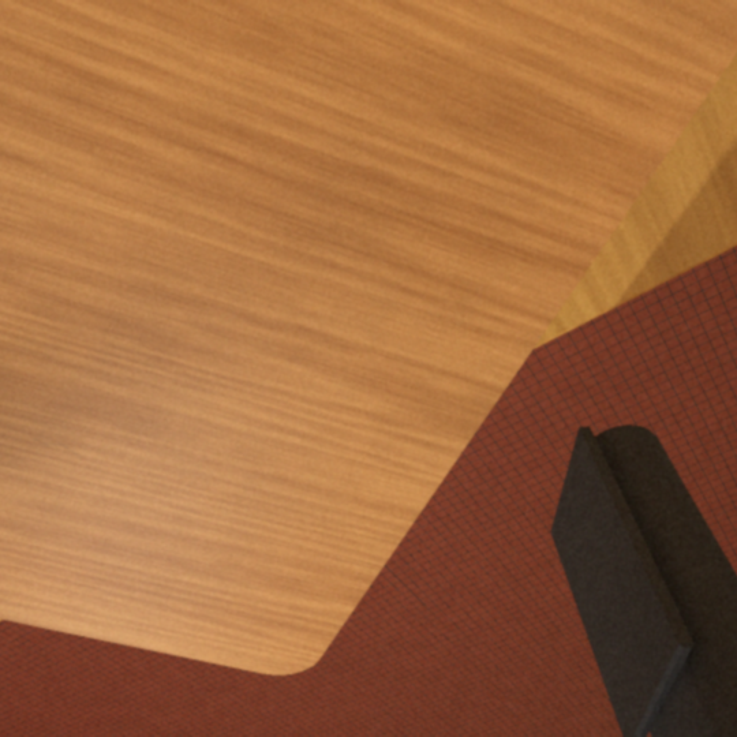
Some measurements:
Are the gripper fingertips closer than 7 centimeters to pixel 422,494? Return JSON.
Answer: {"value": true}
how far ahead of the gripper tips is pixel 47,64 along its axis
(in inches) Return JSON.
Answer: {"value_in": 0.4}
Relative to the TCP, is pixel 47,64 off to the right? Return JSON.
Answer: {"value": false}
